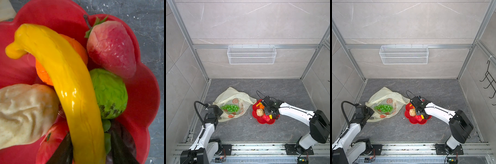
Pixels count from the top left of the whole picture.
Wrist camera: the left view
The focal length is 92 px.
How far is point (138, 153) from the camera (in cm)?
13.6
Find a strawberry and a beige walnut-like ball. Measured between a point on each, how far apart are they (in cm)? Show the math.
Strawberry: at (110, 48), depth: about 9.5 cm
Beige walnut-like ball: at (14, 114), depth: about 8.4 cm
Difference in the image plane: about 10.9 cm
Depth difference = 9.5 - 8.4 = 1.1 cm
Straight-line distance = sqrt(difference in the image plane^2 + depth difference^2) = sqrt(10.9^2 + 1.1^2) = 11.0 cm
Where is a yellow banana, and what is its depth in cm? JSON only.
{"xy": [67, 85], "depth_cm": 6.8}
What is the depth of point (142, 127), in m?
0.137
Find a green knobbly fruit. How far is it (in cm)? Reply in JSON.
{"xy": [109, 93], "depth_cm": 10.3}
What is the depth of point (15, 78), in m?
0.135
